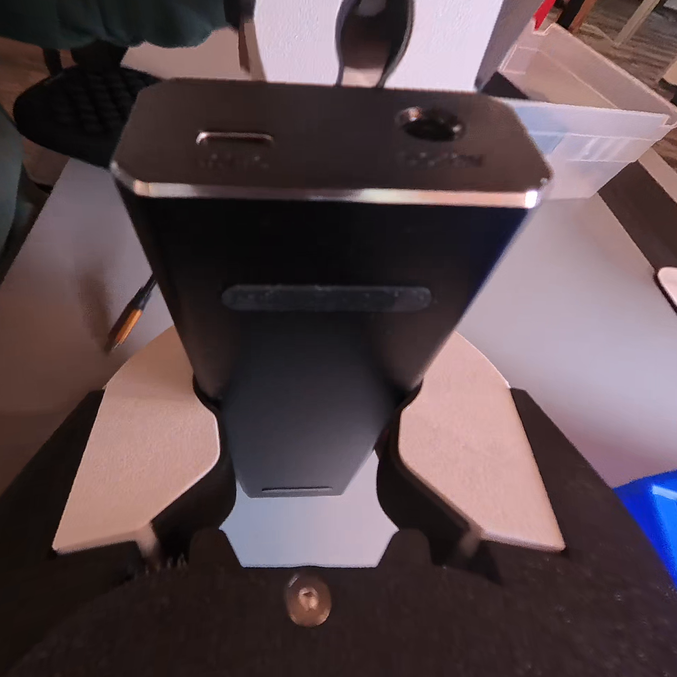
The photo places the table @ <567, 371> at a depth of 11.8in.
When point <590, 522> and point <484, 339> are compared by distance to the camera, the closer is point <590, 522>.
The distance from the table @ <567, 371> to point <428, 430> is 10.5in.
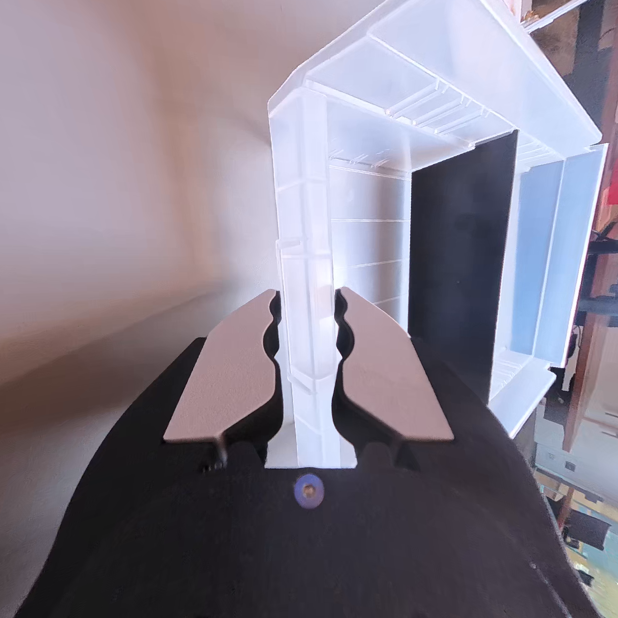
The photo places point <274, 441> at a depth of 7.4in.
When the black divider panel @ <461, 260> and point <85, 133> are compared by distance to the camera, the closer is point <85, 133>.
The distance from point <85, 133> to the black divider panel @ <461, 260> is 9.1in.
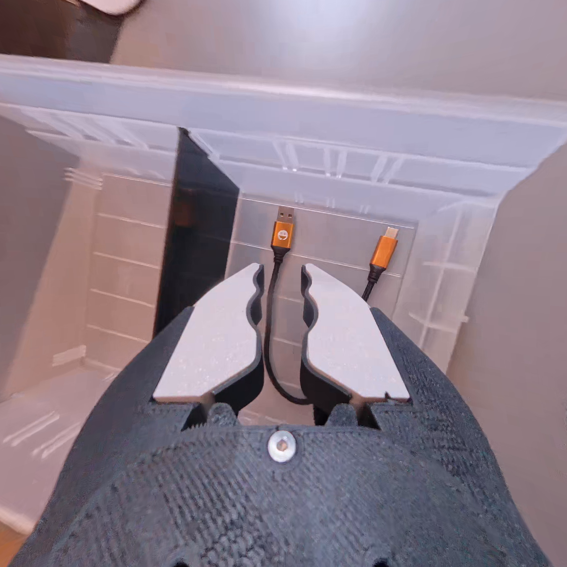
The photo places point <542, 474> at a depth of 6.5in.
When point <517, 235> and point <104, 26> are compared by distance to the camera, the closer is point <517, 235>.
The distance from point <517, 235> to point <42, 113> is 11.4in.
